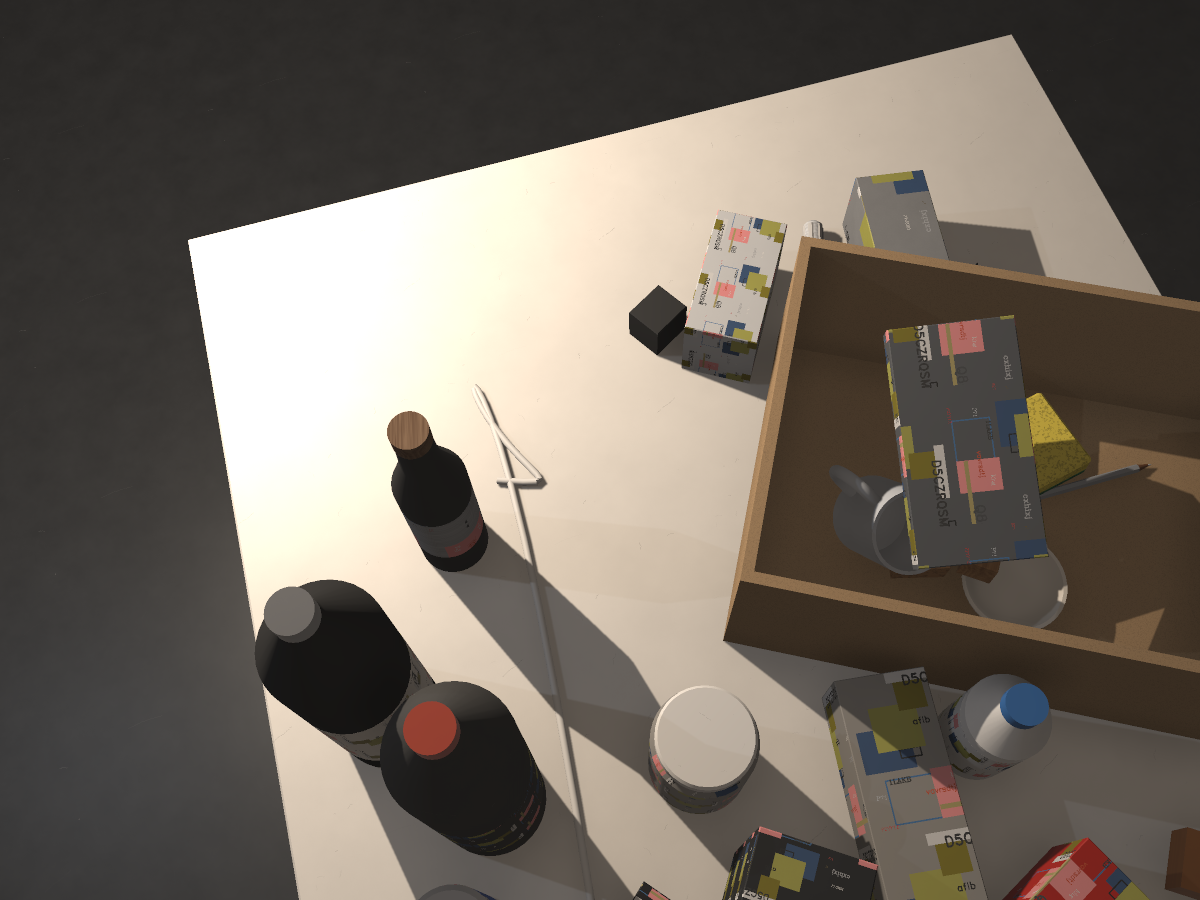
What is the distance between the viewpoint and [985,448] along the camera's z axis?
861 millimetres

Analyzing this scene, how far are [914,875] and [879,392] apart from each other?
43.0 cm

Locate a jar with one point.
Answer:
[702,749]

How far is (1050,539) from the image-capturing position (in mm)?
1001

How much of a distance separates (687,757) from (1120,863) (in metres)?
0.37

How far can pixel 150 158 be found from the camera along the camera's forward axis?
2072 mm

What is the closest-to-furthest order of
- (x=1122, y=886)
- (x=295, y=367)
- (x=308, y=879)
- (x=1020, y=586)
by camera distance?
(x=1122, y=886) → (x=308, y=879) → (x=1020, y=586) → (x=295, y=367)

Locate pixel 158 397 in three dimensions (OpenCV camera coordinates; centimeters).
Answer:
(-72.2, -8.6, 187.3)

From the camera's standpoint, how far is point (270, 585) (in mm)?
1005

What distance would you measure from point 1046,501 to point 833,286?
0.27 m

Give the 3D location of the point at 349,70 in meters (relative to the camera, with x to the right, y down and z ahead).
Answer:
(-0.468, -0.710, 2.143)

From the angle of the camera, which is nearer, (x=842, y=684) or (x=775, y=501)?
(x=842, y=684)

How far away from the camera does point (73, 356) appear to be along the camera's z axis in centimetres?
190.9

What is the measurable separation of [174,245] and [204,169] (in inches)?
6.47

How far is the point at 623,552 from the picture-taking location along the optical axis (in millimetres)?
1009

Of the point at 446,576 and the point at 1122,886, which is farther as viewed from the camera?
the point at 446,576

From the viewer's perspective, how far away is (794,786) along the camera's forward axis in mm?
925

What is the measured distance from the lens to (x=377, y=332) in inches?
43.56
